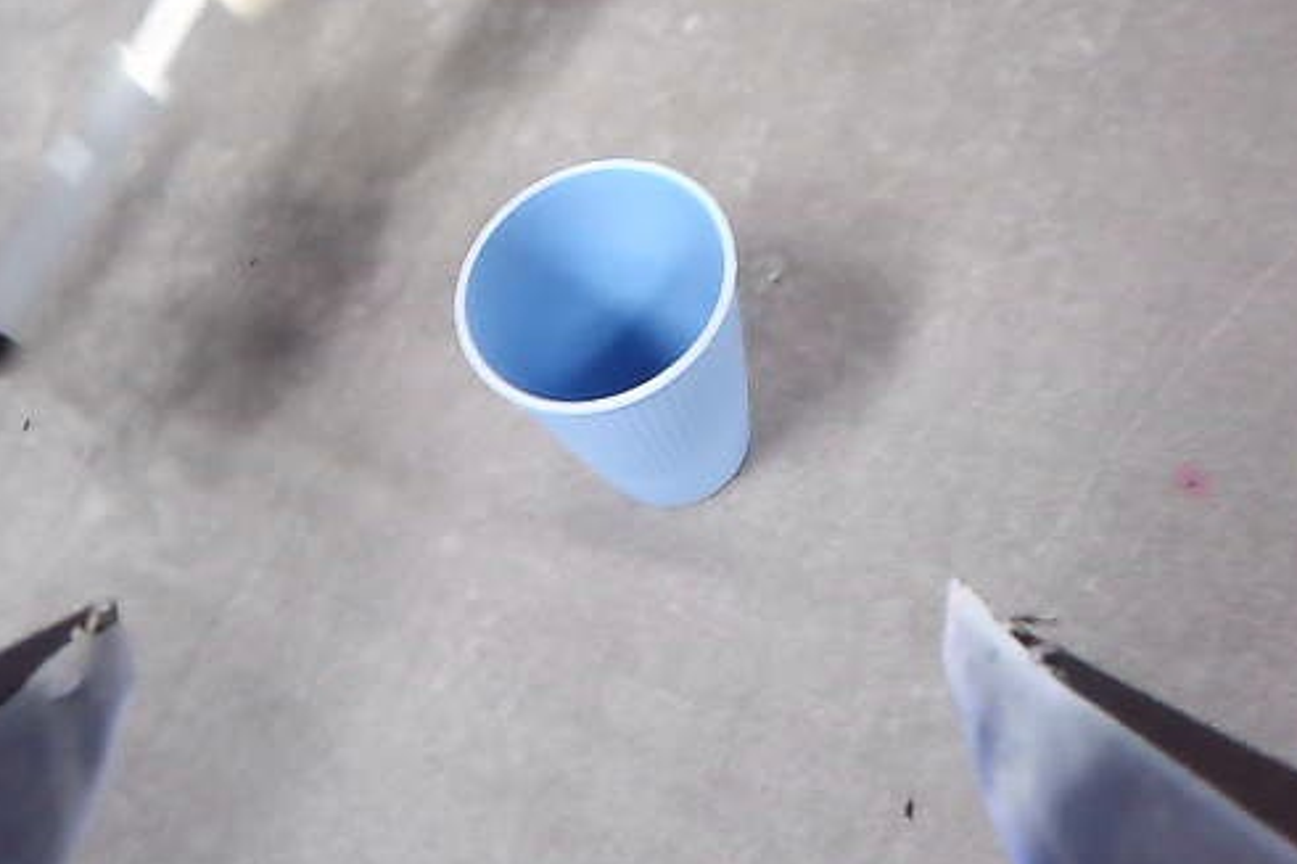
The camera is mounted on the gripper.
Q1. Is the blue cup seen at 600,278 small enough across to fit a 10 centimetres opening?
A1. yes

